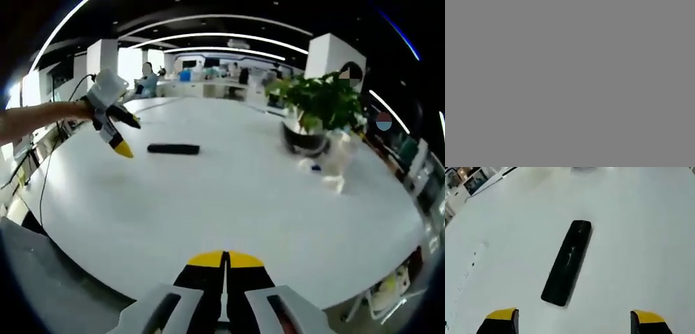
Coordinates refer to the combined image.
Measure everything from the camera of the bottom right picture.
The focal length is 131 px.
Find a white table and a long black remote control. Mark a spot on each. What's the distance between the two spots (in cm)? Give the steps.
White table: at (650, 229), depth ≈ 21.2 cm
Long black remote control: at (567, 262), depth ≈ 19.8 cm
Gap in the image plane ≈ 16.0 cm
Depth gap = 21.2 - 19.8 = 1.4 cm
Distance = √(gap in the image plane² + depth gap²) = √(16.0² + 1.4²) = 16.1 cm
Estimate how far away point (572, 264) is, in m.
0.197
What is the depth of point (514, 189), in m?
0.418
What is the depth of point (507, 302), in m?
0.187
